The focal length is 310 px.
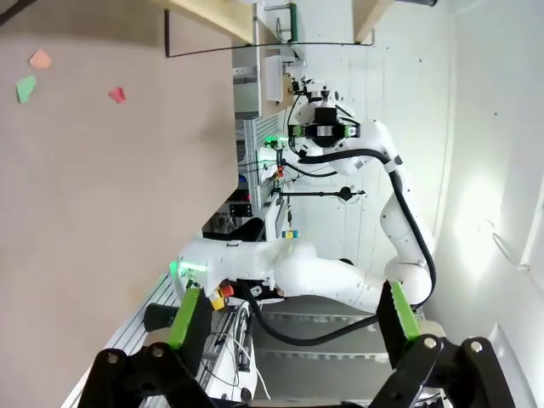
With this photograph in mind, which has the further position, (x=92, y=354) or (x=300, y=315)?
(x=300, y=315)

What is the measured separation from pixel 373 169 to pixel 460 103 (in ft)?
3.979

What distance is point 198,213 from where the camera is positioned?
0.682m

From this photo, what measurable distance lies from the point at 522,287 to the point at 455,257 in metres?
1.210

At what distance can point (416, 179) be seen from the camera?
126.52 inches

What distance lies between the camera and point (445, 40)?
250.7 centimetres

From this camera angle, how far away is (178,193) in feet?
1.901

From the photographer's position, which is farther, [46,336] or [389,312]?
[46,336]

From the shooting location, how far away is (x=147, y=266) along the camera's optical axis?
1.563 ft

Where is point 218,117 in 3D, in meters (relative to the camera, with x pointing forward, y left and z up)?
(0.781, 0.143, 0.240)

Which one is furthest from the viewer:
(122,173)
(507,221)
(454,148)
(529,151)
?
(454,148)

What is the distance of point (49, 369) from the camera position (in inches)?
9.61

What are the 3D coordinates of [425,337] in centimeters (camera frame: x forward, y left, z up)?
(9.2, -5.4, -4.5)

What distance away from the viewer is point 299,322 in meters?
3.401

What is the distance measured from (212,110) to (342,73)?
101.52 inches

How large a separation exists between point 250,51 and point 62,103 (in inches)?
59.68

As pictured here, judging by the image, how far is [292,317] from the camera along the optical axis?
3480 mm

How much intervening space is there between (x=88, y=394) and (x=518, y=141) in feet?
8.820

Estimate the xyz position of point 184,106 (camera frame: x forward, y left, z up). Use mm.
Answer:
(581, 178, 205)

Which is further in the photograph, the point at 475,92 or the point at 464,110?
the point at 464,110

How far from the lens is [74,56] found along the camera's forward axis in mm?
275

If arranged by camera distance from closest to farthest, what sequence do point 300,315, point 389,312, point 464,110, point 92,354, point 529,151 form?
point 389,312 → point 92,354 → point 529,151 → point 464,110 → point 300,315

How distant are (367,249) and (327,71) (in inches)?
82.33
